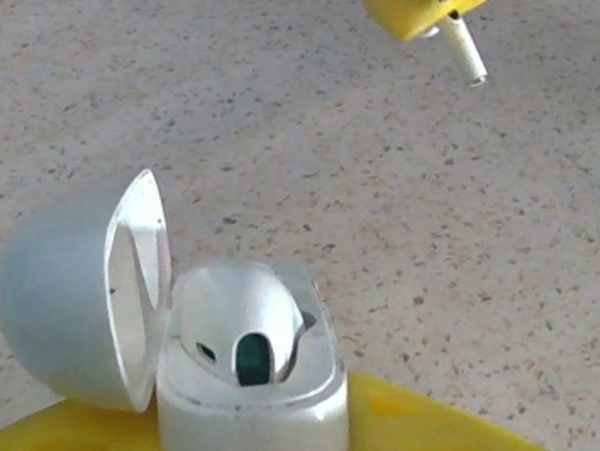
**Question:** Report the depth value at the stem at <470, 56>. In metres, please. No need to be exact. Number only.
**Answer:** 0.17

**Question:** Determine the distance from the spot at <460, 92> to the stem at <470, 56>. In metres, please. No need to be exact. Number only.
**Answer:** 0.15

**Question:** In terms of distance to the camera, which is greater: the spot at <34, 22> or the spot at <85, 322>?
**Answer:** spot at <34, 22>

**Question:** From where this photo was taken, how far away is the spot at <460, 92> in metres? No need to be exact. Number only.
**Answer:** 0.31

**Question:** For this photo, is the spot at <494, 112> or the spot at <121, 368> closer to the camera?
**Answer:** spot at <121, 368>

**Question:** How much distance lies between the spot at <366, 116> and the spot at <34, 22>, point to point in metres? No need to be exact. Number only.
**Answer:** 0.17

